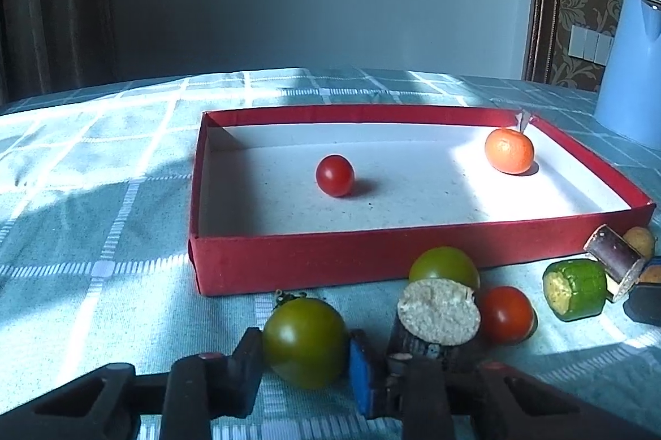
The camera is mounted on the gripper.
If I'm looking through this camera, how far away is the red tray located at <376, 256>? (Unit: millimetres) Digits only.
201

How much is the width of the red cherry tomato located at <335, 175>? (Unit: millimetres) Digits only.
27

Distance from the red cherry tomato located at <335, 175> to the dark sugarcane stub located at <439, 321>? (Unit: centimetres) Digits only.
14.3

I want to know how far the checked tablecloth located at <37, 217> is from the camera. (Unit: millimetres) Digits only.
258

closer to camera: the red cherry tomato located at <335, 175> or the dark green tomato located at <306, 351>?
dark green tomato

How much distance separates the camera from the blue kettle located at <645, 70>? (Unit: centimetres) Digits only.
42.8

